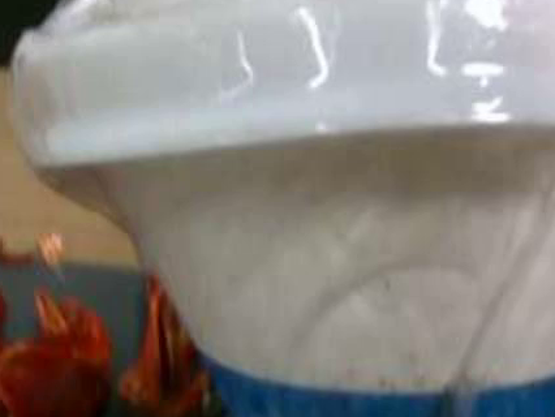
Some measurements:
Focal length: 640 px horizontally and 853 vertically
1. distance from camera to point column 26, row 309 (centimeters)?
30.1
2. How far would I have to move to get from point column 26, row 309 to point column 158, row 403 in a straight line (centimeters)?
9.2
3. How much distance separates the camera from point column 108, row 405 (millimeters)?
247
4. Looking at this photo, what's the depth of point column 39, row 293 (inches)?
12.0
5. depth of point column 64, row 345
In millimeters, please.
243
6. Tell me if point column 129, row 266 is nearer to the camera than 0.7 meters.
yes
